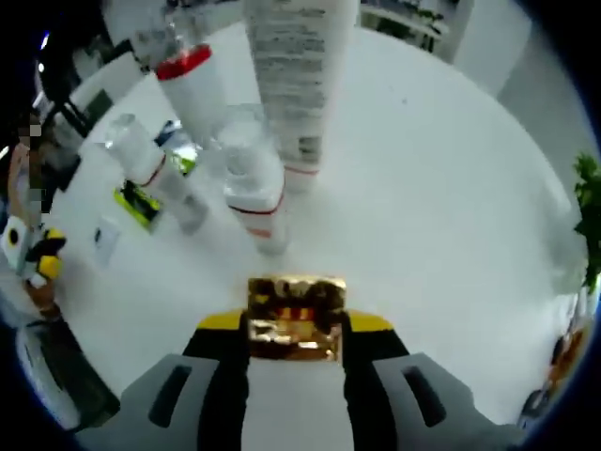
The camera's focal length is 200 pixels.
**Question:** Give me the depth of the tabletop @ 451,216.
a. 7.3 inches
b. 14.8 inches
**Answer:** a.

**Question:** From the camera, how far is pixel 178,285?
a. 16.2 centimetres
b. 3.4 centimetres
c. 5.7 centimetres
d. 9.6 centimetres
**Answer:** a.

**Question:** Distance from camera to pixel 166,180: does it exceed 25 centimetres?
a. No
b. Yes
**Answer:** a.

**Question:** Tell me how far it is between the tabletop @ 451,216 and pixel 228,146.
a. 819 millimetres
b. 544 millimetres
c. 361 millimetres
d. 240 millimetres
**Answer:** d.

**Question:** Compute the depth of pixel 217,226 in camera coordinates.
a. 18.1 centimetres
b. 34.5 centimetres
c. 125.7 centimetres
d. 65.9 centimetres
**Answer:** a.

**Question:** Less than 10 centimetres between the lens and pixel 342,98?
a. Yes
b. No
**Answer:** b.

